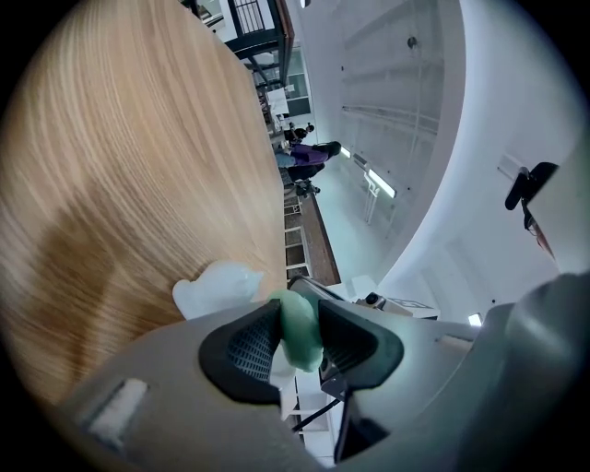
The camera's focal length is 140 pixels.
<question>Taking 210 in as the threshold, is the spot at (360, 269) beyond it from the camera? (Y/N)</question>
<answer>N</answer>
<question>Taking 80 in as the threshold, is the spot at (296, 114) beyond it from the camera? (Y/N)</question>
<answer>Y</answer>
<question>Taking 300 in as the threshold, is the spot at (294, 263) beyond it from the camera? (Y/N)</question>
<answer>N</answer>
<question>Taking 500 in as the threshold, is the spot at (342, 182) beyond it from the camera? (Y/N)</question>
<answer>N</answer>
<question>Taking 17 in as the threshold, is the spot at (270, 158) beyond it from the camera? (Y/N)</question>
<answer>Y</answer>
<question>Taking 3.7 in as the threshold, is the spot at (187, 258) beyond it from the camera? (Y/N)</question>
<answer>Y</answer>
